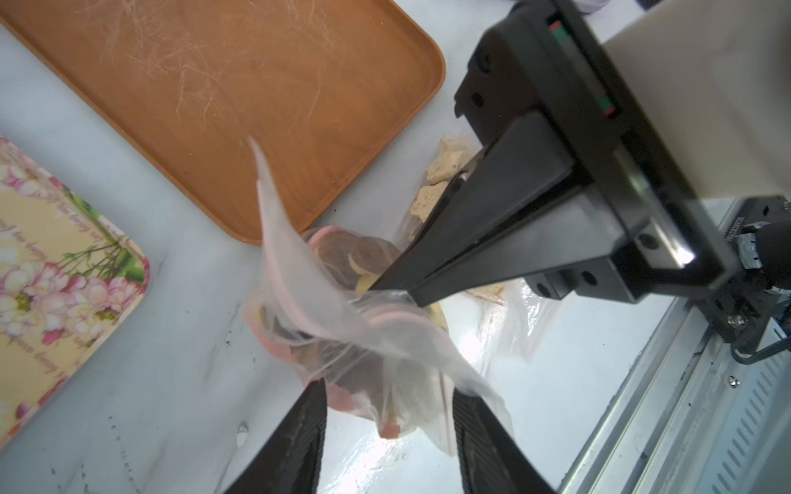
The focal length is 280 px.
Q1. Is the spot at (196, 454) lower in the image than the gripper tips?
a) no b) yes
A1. b)

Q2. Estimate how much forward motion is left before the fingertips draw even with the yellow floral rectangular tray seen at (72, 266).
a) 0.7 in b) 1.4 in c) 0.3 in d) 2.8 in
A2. d)

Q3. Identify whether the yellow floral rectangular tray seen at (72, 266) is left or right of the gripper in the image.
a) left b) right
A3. a)

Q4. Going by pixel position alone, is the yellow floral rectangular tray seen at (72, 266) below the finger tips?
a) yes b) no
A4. b)

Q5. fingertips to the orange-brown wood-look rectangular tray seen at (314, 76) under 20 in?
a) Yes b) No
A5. a)

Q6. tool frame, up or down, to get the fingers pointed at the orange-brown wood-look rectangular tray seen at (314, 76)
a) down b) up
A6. b)

